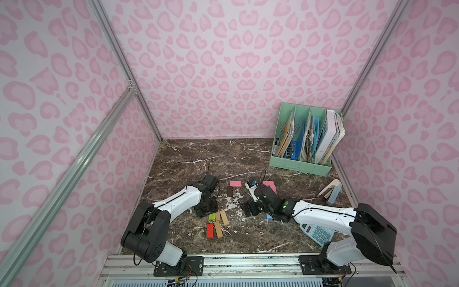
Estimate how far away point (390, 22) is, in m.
0.746
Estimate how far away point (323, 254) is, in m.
0.658
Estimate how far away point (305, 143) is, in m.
0.959
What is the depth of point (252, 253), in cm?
78.6
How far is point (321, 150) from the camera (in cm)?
99.3
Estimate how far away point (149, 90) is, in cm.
100.7
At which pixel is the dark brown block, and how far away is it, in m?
(230, 188), 0.974 m
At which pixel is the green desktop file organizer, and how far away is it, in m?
(304, 138), 0.933 m
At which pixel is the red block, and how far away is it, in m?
(210, 227), 0.857 m
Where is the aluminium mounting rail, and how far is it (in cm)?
(218, 266), 76.5 cm
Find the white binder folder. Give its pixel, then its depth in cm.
(330, 133), 89.8 cm
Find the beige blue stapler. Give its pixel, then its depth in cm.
(335, 185), 95.6 cm
